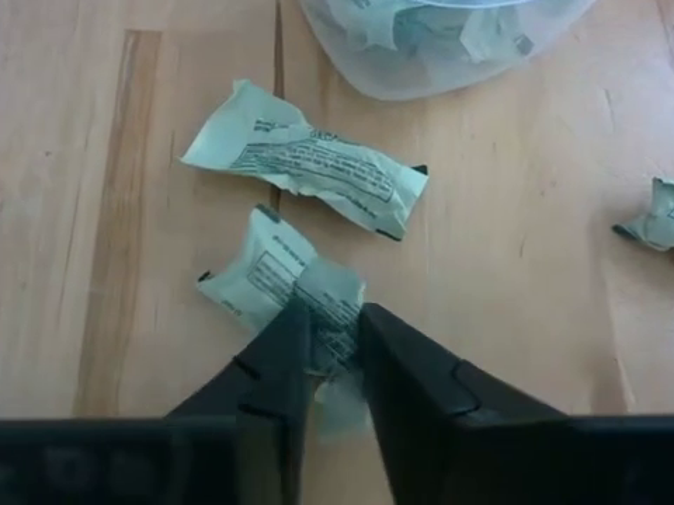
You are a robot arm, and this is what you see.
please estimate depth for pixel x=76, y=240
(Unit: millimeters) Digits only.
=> 109
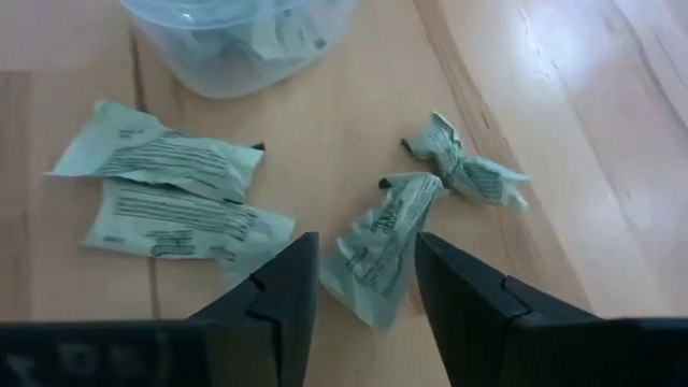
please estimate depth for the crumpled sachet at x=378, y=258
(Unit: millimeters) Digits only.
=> 109
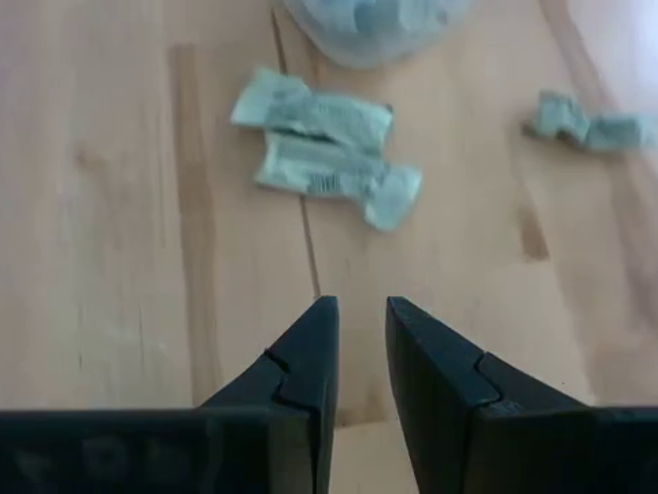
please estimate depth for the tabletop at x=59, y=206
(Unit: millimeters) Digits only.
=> 159
